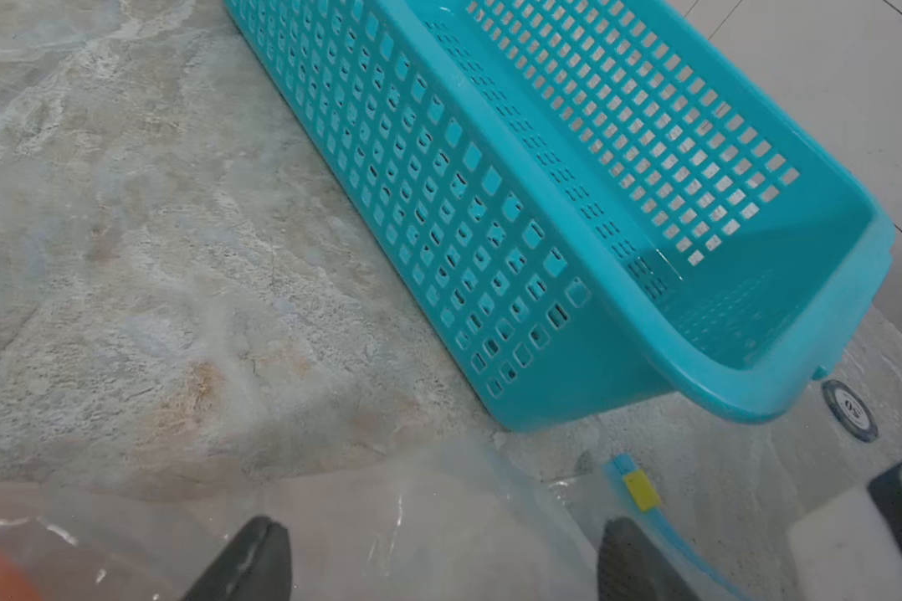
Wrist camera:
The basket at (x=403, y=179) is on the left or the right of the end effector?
Left.
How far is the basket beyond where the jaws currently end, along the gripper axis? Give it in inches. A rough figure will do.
Around 5 in.
